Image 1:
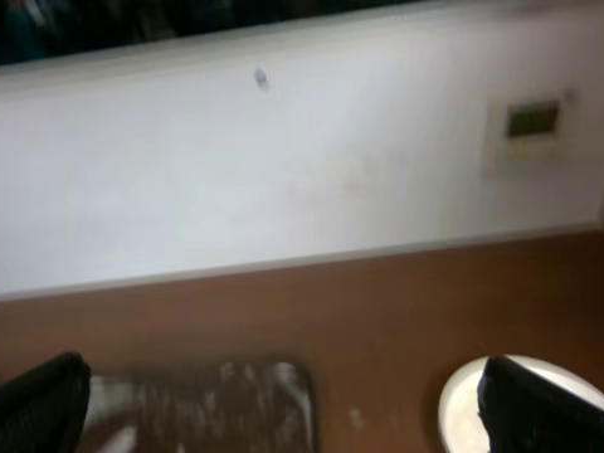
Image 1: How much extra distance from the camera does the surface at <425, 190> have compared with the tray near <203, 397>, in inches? 7.1 inches
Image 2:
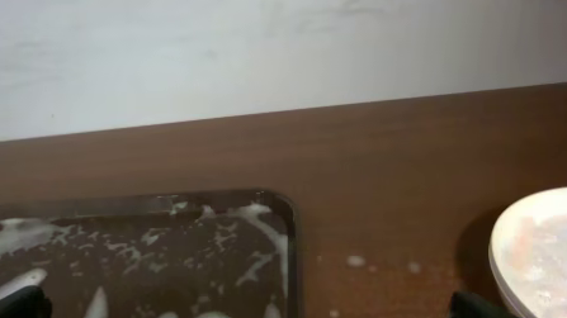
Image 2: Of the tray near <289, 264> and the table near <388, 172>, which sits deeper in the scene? the table
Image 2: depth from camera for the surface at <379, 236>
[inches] 14.5 inches
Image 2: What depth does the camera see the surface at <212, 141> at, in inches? 22.0 inches
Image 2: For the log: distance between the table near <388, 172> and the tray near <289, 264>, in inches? 6.8 inches
